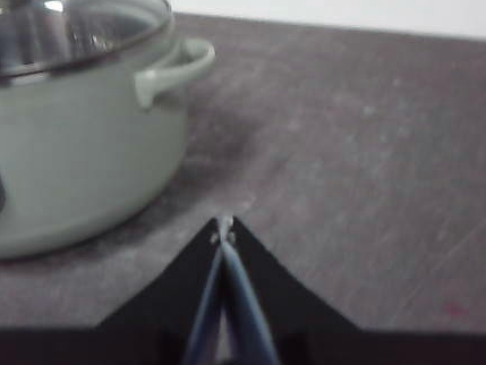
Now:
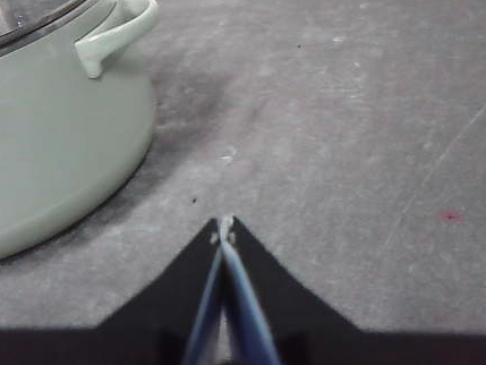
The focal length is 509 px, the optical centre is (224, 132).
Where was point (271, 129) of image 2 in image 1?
[292, 185]
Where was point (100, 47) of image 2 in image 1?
[156, 82]
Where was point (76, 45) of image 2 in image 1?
[135, 77]
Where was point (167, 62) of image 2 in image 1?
[200, 96]
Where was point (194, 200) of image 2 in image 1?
hidden
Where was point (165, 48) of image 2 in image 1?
[201, 82]
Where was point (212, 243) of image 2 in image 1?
on the gripper
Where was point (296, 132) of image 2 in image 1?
[316, 193]
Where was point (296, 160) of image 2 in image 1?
[312, 221]
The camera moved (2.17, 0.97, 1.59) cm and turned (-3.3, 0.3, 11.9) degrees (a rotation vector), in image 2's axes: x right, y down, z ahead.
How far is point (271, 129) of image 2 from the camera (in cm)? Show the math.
In image 1: (292, 185)
Lens distortion: small
With the camera's turn undone = (292, 185) rotated by (3.3, -0.3, -11.9) degrees = (295, 141)
Disparity in x = 295 - 271 = 24 px
Pixels from centre = 295 - 224 = 71 px
Depth = (focal length * move right - pixels from centre * move ahead) / disparity = (509 * 2.17 - 71 * 1.59) / 24 = (1104.53 - 112.89) / 24 = 991.64 / 24 = 41.3 cm
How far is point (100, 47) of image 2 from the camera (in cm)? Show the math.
In image 1: (156, 82)
Lens distortion: small
With the camera's turn undone = (156, 82) rotated by (3.3, -0.3, -11.9) degrees = (141, 68)
Disparity in x = 141 - 100 = 41 px
Pixels from centre = 141 - 224 = -83 px
Depth = (focal length * move right - pixels from centre * move ahead) / disparity = (509 * 2.17 - (-83) * 1.59) / 41 = (1104.53 - (-131.97)) / 41 = 1236.5 / 41 = 30.2 cm
